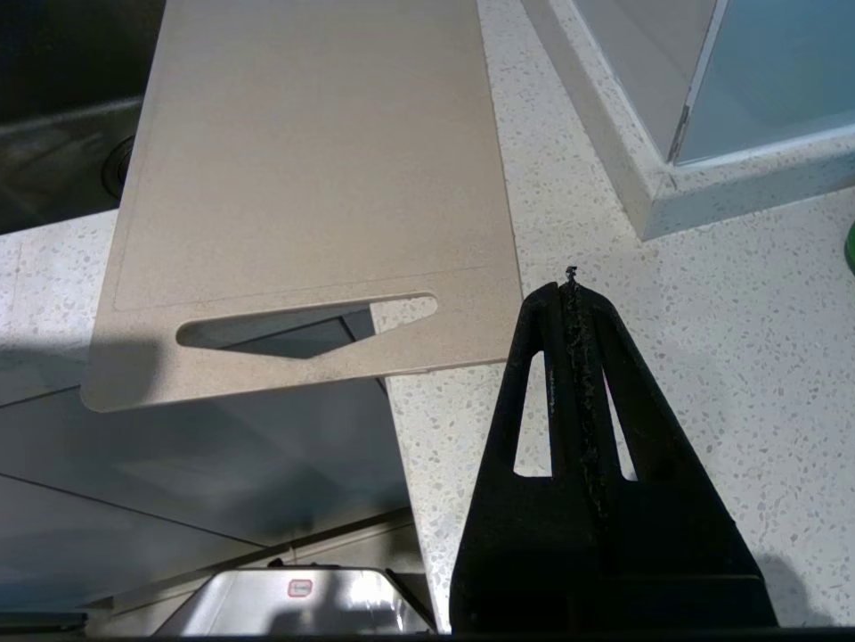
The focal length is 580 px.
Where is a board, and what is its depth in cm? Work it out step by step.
Location: (314, 178)
Edges: (119, 208), (500, 160)
Size in pixels = √((500 − 119)² + (208 − 160)²) = 384 px
Physical size ≈ 25.5 cm
Distance = focal length × physical size / size in pixels = 580 × 25.5 / 384 = 38.5 cm
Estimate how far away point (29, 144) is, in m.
0.733
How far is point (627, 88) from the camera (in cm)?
33.2
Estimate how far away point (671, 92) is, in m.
0.289
